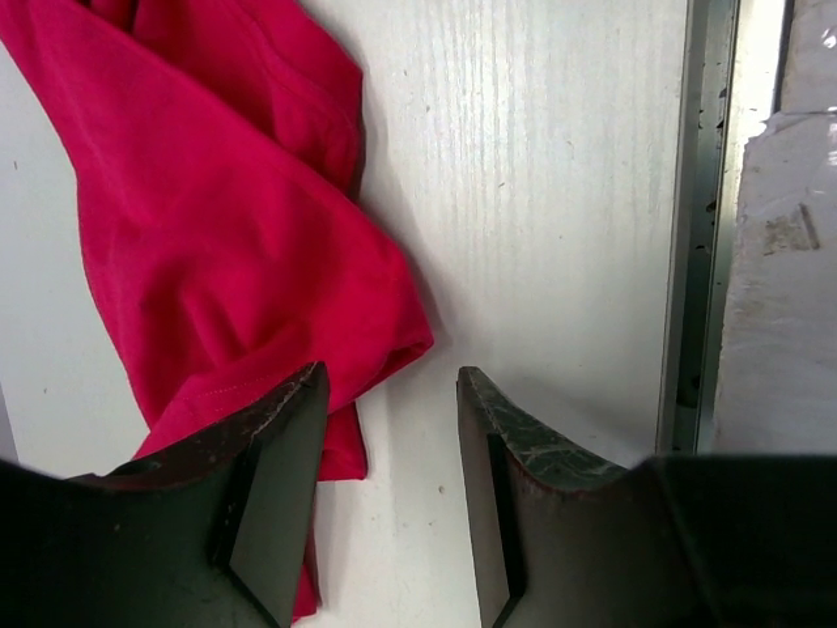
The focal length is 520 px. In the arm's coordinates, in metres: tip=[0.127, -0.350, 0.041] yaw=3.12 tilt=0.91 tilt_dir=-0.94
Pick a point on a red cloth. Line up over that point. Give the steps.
Red cloth: pixel (204, 117)
Spot straight below the gripper: (442, 357)
Error right in the image ≈ -0.083 m
Error up in the image ≈ 0.080 m
Image right, in the arm's axes = (cos(yaw), sin(yaw)) = (cos(3.12), sin(3.12)) = (-1.000, 0.022)
Image up, in the arm's axes = (-sin(yaw), cos(yaw)) = (-0.022, -1.000)
Move = error right × image right + error up × image up = -0.083 × (-1.000, 0.022) + 0.080 × (-0.022, -1.000) = (0.081, -0.082) m
Goal = tip + move = (0.127, -0.350) + (0.081, -0.082) = (0.208, -0.432) m
Distance to move = √(0.081² + (-0.082)²) = 0.115 m
Lined up before moving (within 0.02 m)? 0.115 ≥ 0.02, so no
